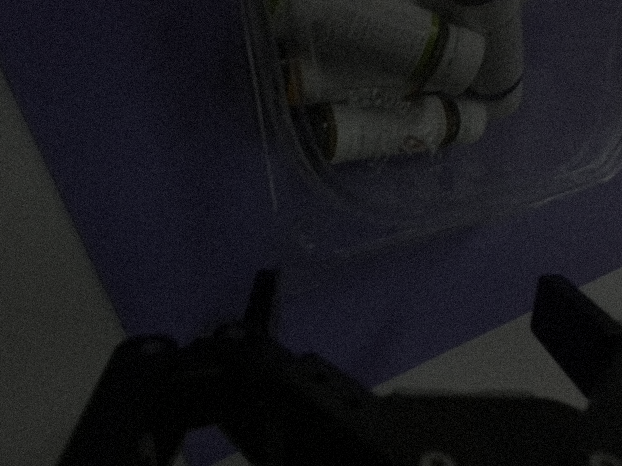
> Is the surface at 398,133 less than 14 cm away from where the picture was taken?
no
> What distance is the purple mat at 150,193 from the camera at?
around 19.0 cm
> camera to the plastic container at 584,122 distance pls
around 25.5 cm
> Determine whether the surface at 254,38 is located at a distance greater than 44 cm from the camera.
no
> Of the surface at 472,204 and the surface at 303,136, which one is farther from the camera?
the surface at 472,204
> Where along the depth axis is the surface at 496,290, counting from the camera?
around 27.3 cm
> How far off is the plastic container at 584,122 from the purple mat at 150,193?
around 22.6 cm
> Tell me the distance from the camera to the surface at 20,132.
around 16.9 cm
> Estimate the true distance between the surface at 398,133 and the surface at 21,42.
around 13.6 cm
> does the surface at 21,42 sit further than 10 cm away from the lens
yes
